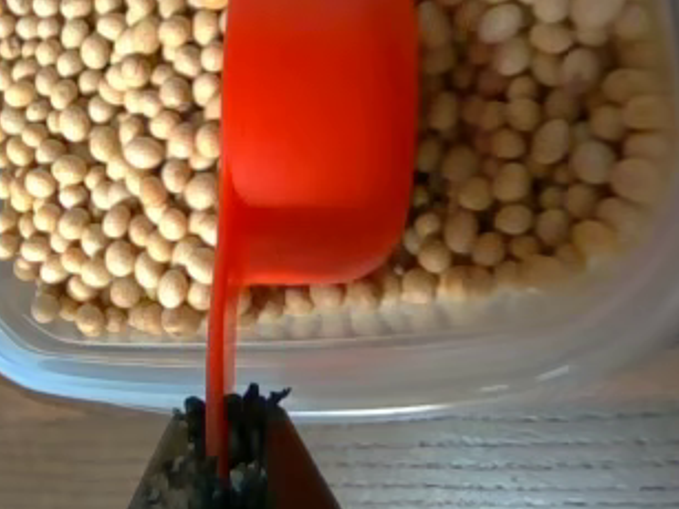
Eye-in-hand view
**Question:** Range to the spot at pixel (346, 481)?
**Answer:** 0.197 m

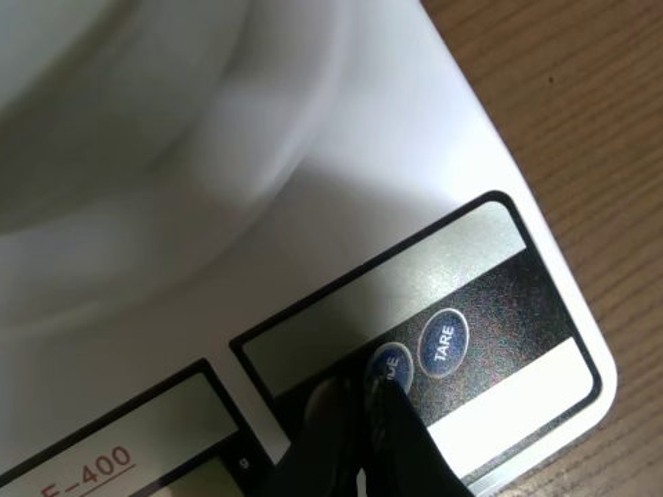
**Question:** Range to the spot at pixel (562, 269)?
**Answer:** 0.098 m

